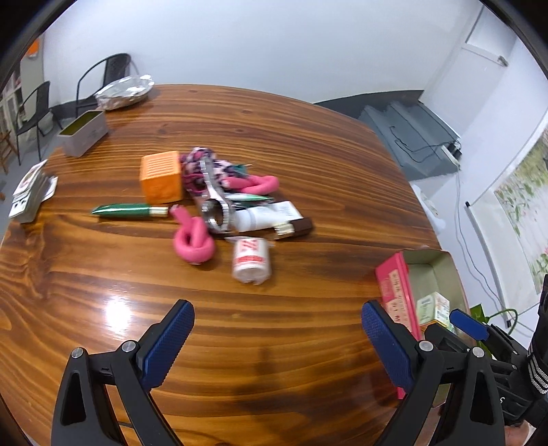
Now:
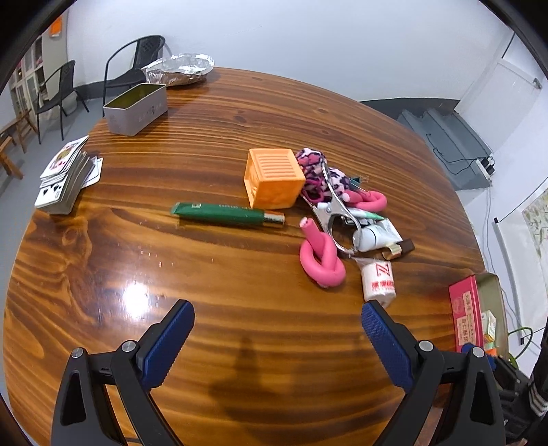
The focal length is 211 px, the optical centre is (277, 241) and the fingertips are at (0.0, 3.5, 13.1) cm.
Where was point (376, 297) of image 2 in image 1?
[242, 273]
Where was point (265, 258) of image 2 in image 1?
[151, 242]
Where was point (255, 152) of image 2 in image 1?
[148, 158]
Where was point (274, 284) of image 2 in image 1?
[155, 264]
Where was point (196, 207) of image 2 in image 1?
[105, 207]
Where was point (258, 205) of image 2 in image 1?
[152, 201]
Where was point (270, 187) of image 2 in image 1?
[152, 183]
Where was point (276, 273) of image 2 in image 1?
[158, 254]
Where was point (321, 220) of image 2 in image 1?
[200, 206]
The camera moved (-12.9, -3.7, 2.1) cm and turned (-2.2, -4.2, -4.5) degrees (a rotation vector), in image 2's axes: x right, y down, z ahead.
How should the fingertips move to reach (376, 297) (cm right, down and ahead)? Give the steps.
In image 1: (242, 273)
Lens distortion: too large to triangulate
Depth ~ 20.6 cm
Right of the camera ~ 10.7 cm
Down from the camera ~ 6.1 cm
From the fingertips = (right, down, depth) - fingertips = (10.7, 6.1, 20.6) - (0.0, 3.5, 13.1) = (10.7, 2.6, 7.5) cm
Between the fingers? no
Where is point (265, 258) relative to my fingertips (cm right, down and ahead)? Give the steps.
In image 1: (151, 242)
Lens distortion: too large to triangulate
Depth ~ 22.6 cm
Right of the camera = (x - centre x) * depth / focal length = (265 - 277) * 22.6 / 211 = -1.3 cm
Down from the camera = (y - centre y) * depth / focal length = (258 - 241) * 22.6 / 211 = 1.8 cm
From the fingertips = (right, down, depth) - fingertips = (-1.3, 1.8, 22.6) - (0.0, 3.5, 13.1) = (-1.3, -1.7, 9.5) cm
Between the fingers? no
